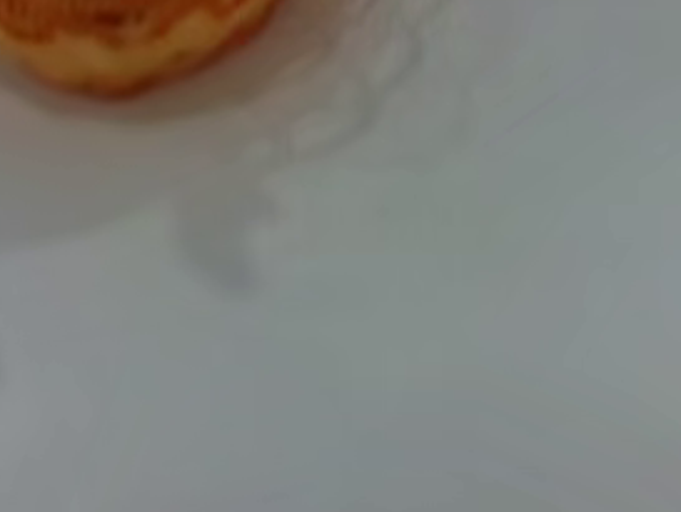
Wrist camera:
Please report the distance between the lens and the point at (153,450). (in mm) Roughly is fine.
Answer:
~298mm
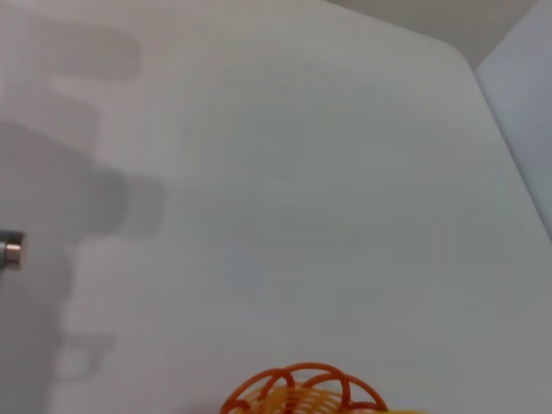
Please report the distance between the lens and the point at (461,268). (in mm) Roughly is fine.
Answer:
~389mm
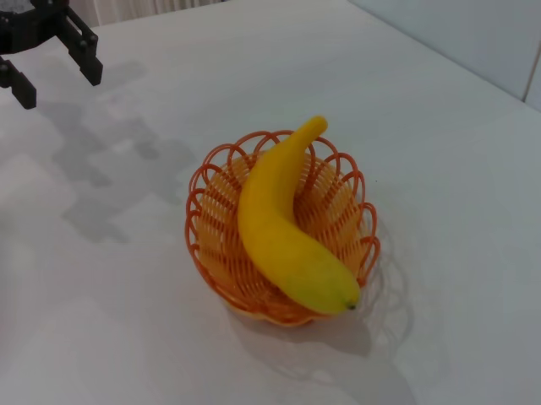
Please report the distance between the lens and the point at (451,78). (in mm) Roughly is fine.
Answer:
~540mm
